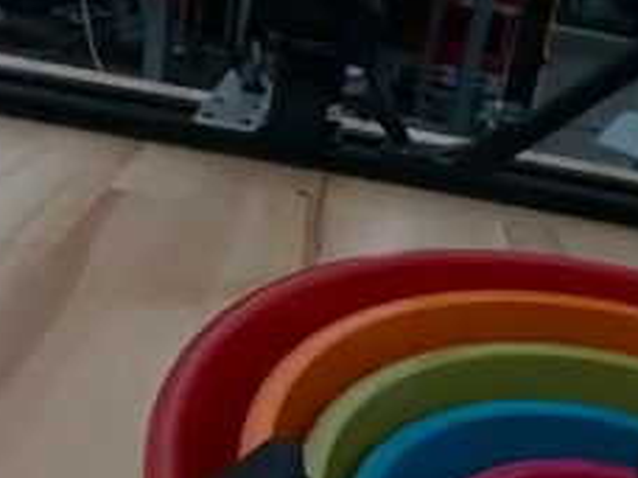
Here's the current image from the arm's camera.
Question: Figure out whether the spot at pixel (74, 1) or the spot at pixel (513, 437) is nearer the camera.
Answer: Pretty sure it's the spot at pixel (513, 437).

Question: What is the distance between the camera and the spot at pixel (362, 29)?
Answer: That's 68.7 cm.

Question: the camera and the spot at pixel (524, 317) more than 15 cm apart?
Answer: yes

Question: Is it the spot at pixel (82, 314) or the spot at pixel (519, 244) that's farther from the camera?
Answer: The spot at pixel (519, 244) is farther.

Question: What's the camera depth reading for the spot at pixel (180, 297)?
Answer: Its depth is about 48.9 cm.

Question: Distance of the spot at pixel (180, 297) relative to the spot at pixel (524, 317)?
Answer: ~25.2 cm

